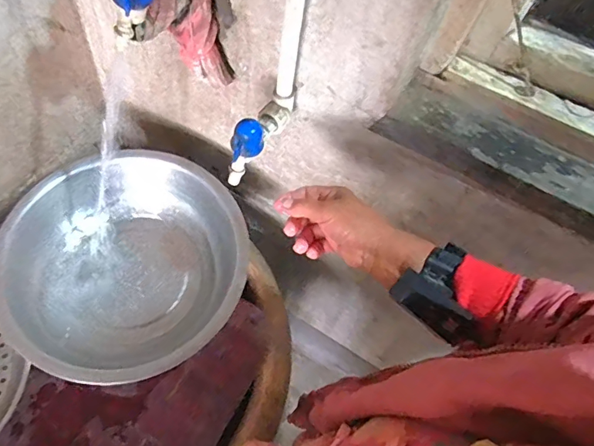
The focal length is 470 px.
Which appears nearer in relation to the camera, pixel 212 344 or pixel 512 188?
pixel 512 188

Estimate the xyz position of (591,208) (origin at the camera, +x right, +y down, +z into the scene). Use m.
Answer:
(0.320, -0.015, 0.552)

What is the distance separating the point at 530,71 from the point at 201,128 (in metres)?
0.507

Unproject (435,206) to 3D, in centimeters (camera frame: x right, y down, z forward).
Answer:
(18.7, -2.2, 66.3)

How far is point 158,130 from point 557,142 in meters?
0.674

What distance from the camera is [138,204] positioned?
2.639 ft

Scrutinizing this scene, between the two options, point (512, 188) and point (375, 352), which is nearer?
point (512, 188)

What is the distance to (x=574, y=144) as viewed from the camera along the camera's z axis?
1.862 ft

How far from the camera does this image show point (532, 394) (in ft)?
0.761

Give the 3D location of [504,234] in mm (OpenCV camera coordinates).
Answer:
(265, 15, 638)

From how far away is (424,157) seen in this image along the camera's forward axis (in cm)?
61.2

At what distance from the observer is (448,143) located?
0.575 m

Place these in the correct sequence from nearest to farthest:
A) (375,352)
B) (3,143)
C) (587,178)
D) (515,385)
(515,385) → (587,178) → (3,143) → (375,352)

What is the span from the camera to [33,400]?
0.645 m

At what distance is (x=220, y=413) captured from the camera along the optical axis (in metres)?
0.695

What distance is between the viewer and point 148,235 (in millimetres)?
794

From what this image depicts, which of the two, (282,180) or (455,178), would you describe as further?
(282,180)

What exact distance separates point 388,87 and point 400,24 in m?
0.079

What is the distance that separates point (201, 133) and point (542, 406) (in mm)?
713

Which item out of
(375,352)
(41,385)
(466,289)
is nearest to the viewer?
(466,289)

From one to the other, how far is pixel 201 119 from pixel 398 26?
0.417m

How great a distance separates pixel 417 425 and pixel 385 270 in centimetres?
20.1

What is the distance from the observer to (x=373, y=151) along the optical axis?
64.4 centimetres
